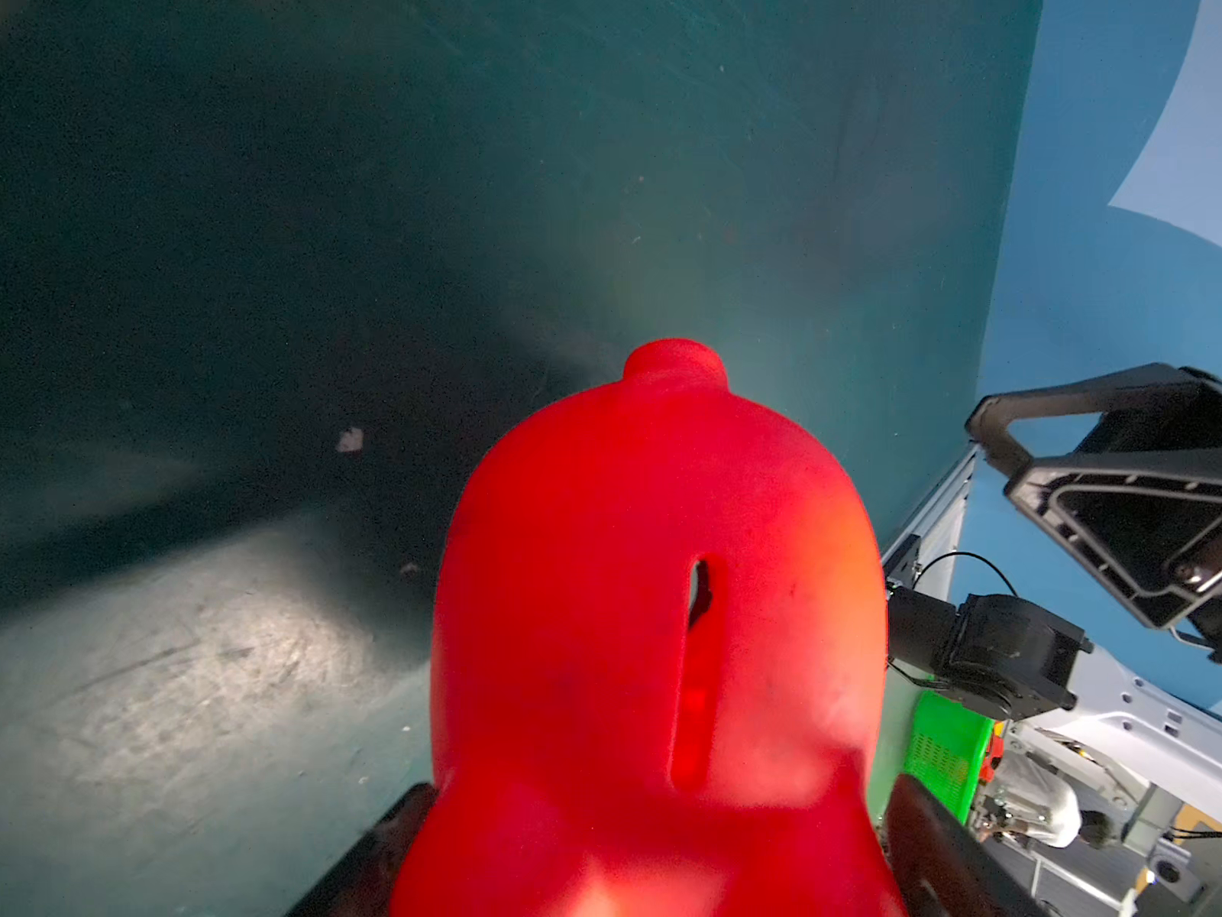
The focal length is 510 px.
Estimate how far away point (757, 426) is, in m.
0.085
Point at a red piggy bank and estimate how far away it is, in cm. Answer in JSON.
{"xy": [655, 701], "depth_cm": 7.3}
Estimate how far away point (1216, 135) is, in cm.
40.6
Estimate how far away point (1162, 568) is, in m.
0.182
